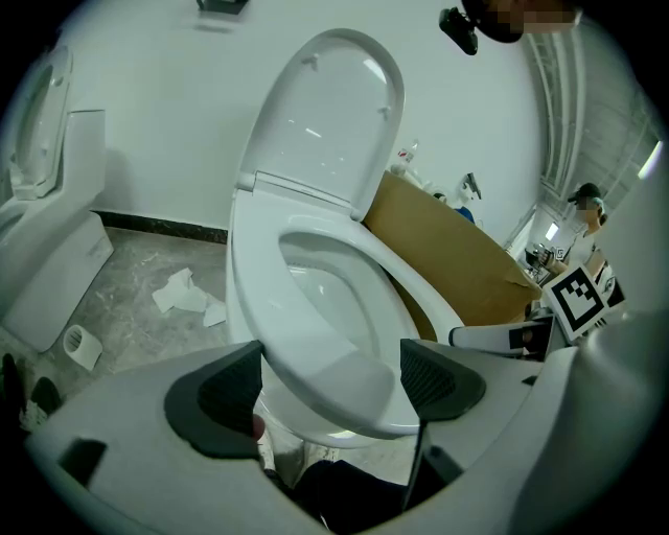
Operator: Tell me whether the spot at (x=460, y=256) is closer to the camera than the spot at (x=421, y=140). Reply YES or NO.
Robot: YES
Operator: which is nearer, the spot at (x=314, y=245) or the spot at (x=461, y=173)
Robot: spot at (x=314, y=245)
Operator: Distance of the spot at (x=470, y=333) from the lens (centimeters)? A rough figure will do. Number only.
Robot: 13
Operator: How far is the spot at (x=220, y=138) from where the picture was taken (centimeters)? A rough figure will do. Number only.
Robot: 43
Operator: At what distance from the camera does the spot at (x=409, y=183) appear (centimeters)? A rough figure will do. Number only.
Robot: 41
